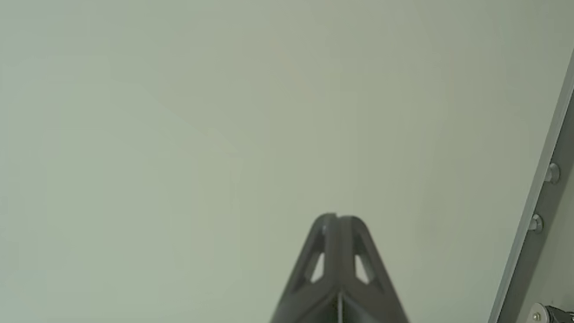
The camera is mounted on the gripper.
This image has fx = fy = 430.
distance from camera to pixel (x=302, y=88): 63.7cm
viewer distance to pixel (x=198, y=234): 73.9cm
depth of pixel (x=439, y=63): 61.8cm
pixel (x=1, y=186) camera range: 67.7cm
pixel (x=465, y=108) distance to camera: 64.8cm
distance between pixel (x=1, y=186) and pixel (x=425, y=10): 67.8cm
